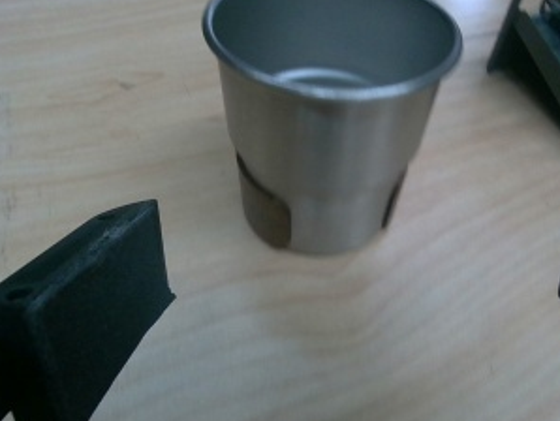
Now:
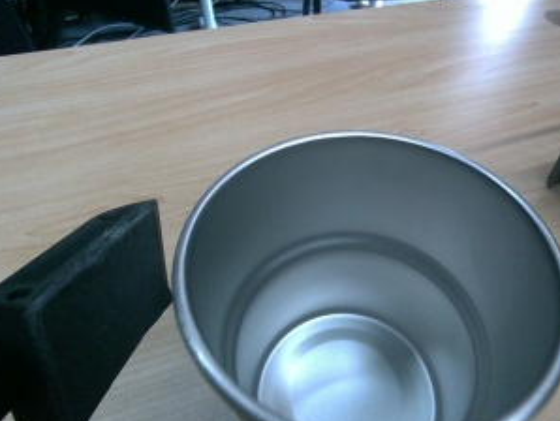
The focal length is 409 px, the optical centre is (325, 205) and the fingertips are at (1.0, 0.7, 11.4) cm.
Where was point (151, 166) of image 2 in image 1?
[149, 50]
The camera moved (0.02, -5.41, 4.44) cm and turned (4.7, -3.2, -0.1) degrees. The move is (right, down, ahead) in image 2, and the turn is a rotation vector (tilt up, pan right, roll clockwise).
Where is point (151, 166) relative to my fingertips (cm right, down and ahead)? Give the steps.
Same point in image 1: (149, 50)
Lens distortion: small
With the camera's turn undone = (149, 50) rotated by (-4.7, 3.2, 0.1) degrees = (180, 90)
Shift in y = 90 - 166 = -76 px
Pixels from centre = 90 - 205 = -115 px
Depth = (focal length · move down - pixels from centre · move ahead) / shift = (409 · (-5.41) - (-115) · 4.44) / (-76) = (-2212.69 - (-510.6)) / (-76) = -1702.09 / (-76) = 22.4 cm
Right of the camera = (x - centre x) · depth / focal length = (151 - 325) · 22.4 / 409 = -9.5 cm
Down from the camera = (y - centre y) · depth / focal length = (166 - 205) · 22.4 / 409 = -2.1 cm
From the fingertips = (right, down, depth) - fingertips = (-9.5, -2.1, 22.4) - (1.0, 0.7, 11.4) = (-10.5, -2.8, 11.0) cm
Between the fingers? no
